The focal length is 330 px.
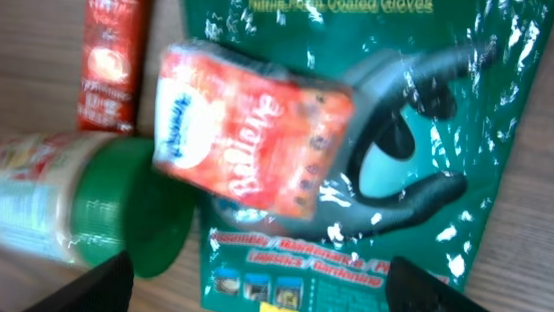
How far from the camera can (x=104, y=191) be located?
122mm

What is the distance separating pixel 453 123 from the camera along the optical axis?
0.412 ft

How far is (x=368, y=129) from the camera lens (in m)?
0.133

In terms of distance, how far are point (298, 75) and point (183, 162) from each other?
5.6 centimetres

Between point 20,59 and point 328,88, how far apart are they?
0.185 metres

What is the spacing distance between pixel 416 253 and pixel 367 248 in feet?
0.070

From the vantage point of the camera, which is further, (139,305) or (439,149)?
(139,305)

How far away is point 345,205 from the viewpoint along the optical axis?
0.150 metres

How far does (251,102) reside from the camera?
0.115m

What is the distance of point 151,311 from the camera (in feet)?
0.788

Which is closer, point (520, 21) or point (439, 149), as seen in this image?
point (520, 21)

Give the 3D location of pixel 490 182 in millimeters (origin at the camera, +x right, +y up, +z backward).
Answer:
(84, -10, -132)

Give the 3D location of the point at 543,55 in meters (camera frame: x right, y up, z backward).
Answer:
(0.097, 0.037, -0.122)

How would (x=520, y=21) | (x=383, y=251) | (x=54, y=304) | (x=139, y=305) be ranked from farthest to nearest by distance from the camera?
(x=139, y=305)
(x=383, y=251)
(x=520, y=21)
(x=54, y=304)

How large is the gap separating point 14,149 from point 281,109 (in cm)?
12.7

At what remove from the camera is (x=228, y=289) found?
0.186 m

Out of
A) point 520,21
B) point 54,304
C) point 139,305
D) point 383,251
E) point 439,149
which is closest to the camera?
point 54,304

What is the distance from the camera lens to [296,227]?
0.540 feet

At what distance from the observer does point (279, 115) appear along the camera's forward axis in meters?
0.115

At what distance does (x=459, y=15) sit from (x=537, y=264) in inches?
4.68

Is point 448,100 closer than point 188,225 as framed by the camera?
Yes

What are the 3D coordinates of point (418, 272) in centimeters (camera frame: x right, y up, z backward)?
(3.5, -2.8, -8.2)

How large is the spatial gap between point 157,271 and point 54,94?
125 millimetres
